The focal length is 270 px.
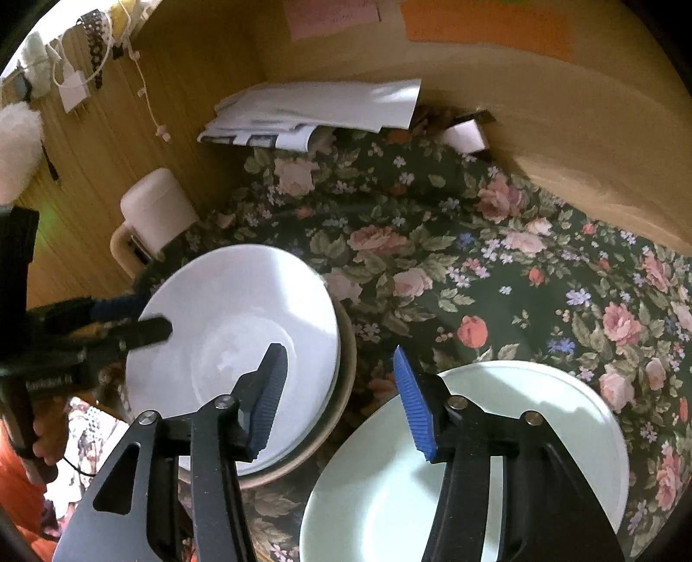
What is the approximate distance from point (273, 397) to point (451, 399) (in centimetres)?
6.2

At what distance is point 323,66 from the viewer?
0.296 meters

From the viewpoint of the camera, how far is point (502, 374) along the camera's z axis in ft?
0.415

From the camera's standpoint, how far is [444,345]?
185 millimetres

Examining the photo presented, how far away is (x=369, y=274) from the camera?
24.7 centimetres

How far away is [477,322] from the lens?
0.188 metres

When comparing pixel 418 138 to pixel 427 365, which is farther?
pixel 418 138

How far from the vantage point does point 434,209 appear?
28.5 cm

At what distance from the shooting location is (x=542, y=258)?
0.208 metres

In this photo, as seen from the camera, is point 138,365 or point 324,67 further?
point 324,67

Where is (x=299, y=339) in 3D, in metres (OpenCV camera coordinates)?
(-0.025, 0.033, 0.166)

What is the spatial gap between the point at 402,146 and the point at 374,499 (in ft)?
0.926

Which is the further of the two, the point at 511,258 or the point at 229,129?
the point at 229,129

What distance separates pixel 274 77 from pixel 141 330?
0.440m

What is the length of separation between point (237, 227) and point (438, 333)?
0.940ft

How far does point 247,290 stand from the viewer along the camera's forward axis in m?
0.182

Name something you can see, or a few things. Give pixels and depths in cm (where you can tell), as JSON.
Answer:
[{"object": "floral tablecloth", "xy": [476, 268], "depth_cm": 22.0}, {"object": "wooden panel", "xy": [584, 143]}, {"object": "wooden wall", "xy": [87, 173]}, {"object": "pale green plate", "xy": [569, 425]}]

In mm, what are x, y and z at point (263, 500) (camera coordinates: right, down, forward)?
(-50, 141, 129)
